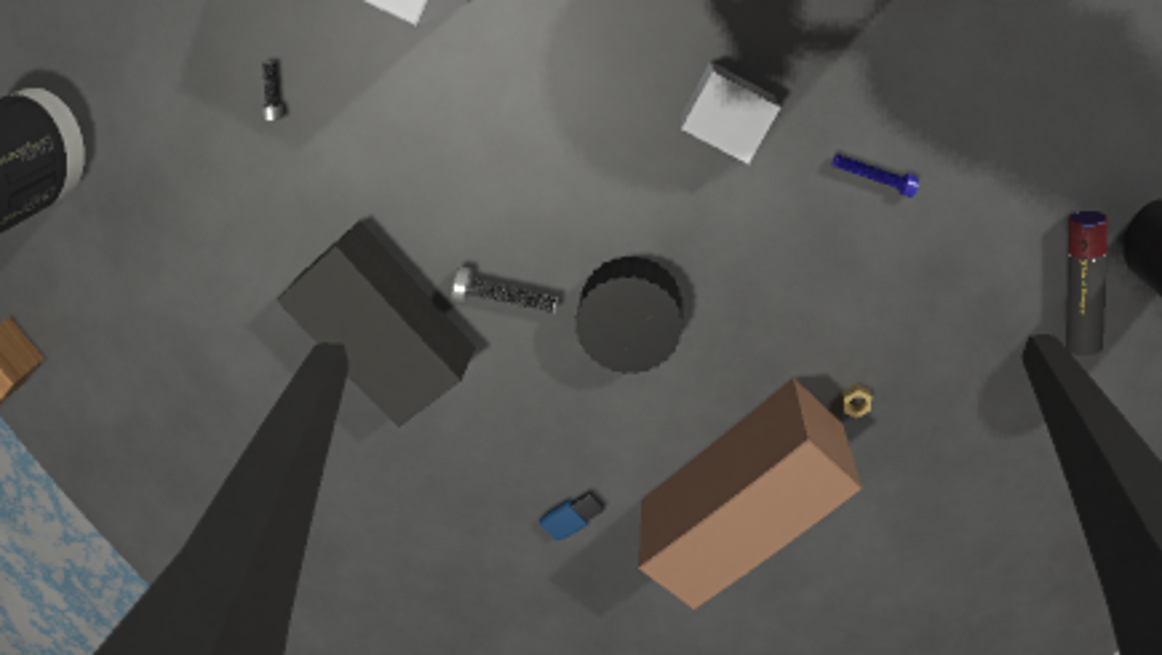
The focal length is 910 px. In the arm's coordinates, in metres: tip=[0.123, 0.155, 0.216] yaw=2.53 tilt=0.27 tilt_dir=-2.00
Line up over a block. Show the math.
Block: at (730, 113)
Spot straight below the gripper: (680, 71)
Gap right in the image: about 0.019 m
Gap up in the image: about -0.013 m
Image right, in the arm's axes = (cos(yaw), sin(yaw)) = (cos(2.53), sin(2.53)) = (-0.819, 0.574)
Image up, in the arm's axes = (-sin(yaw), cos(yaw)) = (-0.574, -0.819)
Move = gap right * image right + gap up * image up = 0.019 * (-0.819, 0.574) + (-0.013) * (-0.574, -0.819) = (-0.008, 0.022) m
Target = tip + move = (0.123, 0.155) + (-0.008, 0.022) = (0.115, 0.177) m
Length of the move = sqrt((-0.008)^2 + 0.022^2) = 0.023 m
Already lined up (within 0.02 m)? 0.023 >= 0.02, so no
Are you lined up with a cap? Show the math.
Cap: at (629, 314)
Spot straight below the gripper: (680, 71)
Gap right in the image: about -0.020 m
Gap up in the image: about -0.096 m
Image right, in the arm's axes = (cos(yaw), sin(yaw)) = (cos(2.53), sin(2.53)) = (-0.819, 0.574)
Image up, in the arm's axes = (-sin(yaw), cos(yaw)) = (-0.574, -0.819)
Move = gap right * image right + gap up * image up = -0.020 * (-0.819, 0.574) + (-0.096) * (-0.574, -0.819) = (0.071, 0.067) m
Target = tip + move = (0.123, 0.155) + (0.071, 0.067) = (0.194, 0.222) m
Length of the move = sqrt(0.071^2 + 0.067^2) = 0.098 m
Lined up (within 0.02 m)? 0.098 >= 0.02, so no
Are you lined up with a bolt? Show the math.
Bolt: at (880, 175)
Spot straight below the gripper: (680, 71)
Gap right in the image: about 0.083 m
Gap up in the image: about -0.040 m
Image right, in the arm's axes = (cos(yaw), sin(yaw)) = (cos(2.53), sin(2.53)) = (-0.819, 0.574)
Image up, in the arm's axes = (-sin(yaw), cos(yaw)) = (-0.574, -0.819)
Move = gap right * image right + gap up * image up = 0.083 * (-0.819, 0.574) + (-0.040) * (-0.574, -0.819) = (-0.045, 0.080) m
Target = tip + move = (0.123, 0.155) + (-0.045, 0.080) = (0.078, 0.235) m
Length of the move = sqrt((-0.045)^2 + 0.080^2) = 0.092 m
Lined up (within 0.02 m)? 0.092 >= 0.02, so no
